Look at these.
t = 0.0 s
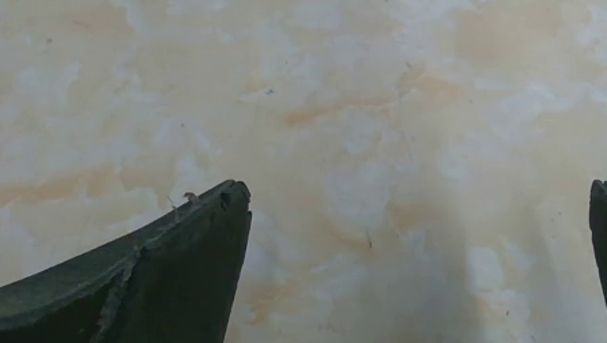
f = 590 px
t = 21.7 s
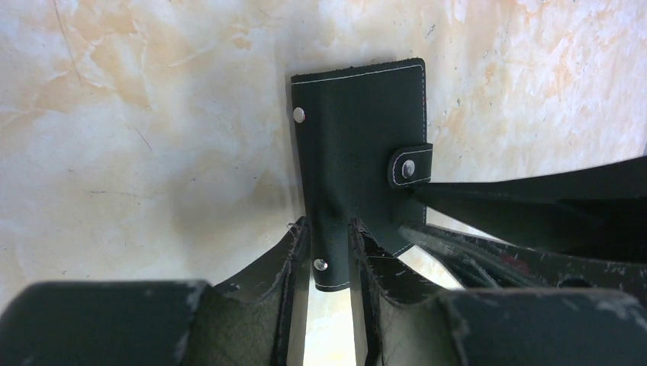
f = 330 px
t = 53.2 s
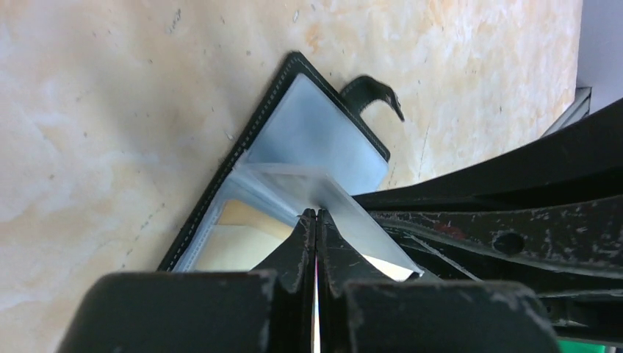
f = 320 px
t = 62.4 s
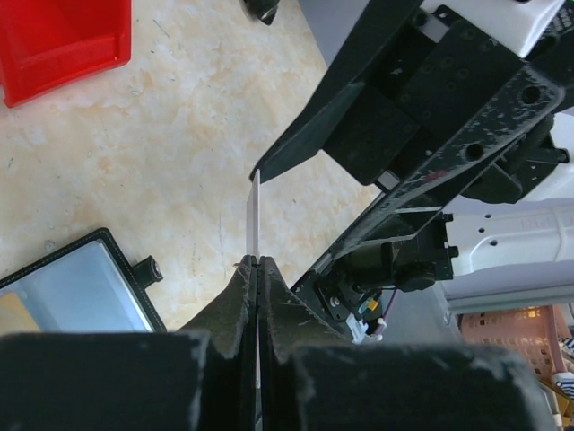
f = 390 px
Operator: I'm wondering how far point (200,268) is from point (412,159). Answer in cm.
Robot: about 22.9 cm
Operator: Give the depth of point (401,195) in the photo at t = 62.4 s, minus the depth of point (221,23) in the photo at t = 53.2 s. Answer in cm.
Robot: 3.9 cm
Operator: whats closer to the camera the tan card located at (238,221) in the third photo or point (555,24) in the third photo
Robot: the tan card located at (238,221) in the third photo
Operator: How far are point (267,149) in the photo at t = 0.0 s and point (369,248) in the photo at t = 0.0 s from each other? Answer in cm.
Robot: about 5.7 cm
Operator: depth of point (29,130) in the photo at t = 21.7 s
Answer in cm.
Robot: about 9.7 cm
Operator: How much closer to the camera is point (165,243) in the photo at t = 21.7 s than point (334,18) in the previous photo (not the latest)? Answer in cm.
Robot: 5.3 cm
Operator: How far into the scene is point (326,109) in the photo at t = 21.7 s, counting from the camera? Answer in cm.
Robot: about 14.5 cm
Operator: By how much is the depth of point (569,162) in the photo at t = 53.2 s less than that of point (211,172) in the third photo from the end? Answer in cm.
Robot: 3.3 cm
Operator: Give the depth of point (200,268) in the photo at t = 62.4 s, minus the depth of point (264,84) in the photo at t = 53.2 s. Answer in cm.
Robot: 21.3 cm
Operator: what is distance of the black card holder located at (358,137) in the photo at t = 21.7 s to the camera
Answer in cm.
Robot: about 15.6 cm
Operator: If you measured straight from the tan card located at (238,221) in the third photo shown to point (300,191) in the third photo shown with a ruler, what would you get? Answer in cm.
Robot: about 3.9 cm
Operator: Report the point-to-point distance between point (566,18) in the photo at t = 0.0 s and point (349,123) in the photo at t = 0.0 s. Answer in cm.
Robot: about 10.7 cm
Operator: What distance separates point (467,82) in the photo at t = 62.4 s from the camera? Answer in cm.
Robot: about 19.5 cm
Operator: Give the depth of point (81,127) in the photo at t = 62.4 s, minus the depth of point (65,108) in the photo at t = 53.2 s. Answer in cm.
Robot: 20.1 cm
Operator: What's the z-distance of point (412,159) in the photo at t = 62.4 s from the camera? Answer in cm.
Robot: about 22.5 cm
